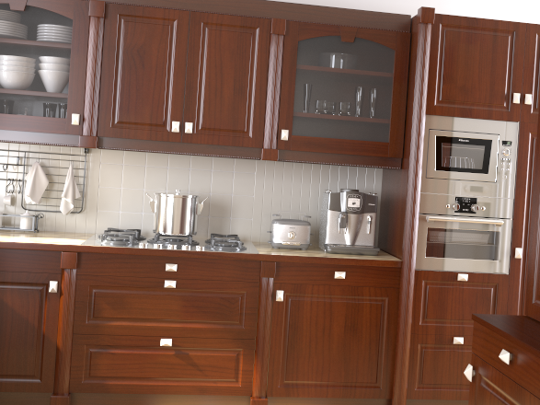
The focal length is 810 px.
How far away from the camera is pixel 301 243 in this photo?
162 inches

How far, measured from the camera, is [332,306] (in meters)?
3.92

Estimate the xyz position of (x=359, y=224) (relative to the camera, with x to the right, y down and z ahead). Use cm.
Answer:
(46, 11, 413)

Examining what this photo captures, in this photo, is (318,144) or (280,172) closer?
(318,144)

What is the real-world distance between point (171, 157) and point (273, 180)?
0.56 metres

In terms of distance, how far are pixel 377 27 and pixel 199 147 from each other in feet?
3.51

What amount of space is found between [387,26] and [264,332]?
162 cm

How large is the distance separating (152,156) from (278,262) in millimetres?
986

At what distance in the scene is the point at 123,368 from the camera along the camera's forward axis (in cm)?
385

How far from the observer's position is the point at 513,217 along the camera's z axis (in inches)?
157

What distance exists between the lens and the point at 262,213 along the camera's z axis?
445 cm

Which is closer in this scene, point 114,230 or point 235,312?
point 235,312

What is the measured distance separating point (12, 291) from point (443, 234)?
203cm

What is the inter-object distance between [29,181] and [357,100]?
1.71m

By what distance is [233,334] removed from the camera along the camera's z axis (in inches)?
153

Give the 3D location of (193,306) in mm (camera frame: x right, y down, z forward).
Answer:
(-352, 482, 3860)

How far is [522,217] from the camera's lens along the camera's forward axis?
157 inches

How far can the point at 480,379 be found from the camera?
250cm

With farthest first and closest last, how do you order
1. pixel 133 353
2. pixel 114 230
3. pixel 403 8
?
pixel 403 8, pixel 114 230, pixel 133 353

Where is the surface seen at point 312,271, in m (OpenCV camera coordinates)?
(0.20, 0.33, 3.90)

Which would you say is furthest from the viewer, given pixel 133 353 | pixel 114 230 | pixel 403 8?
pixel 403 8

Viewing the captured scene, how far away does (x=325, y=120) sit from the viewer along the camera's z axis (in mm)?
3993
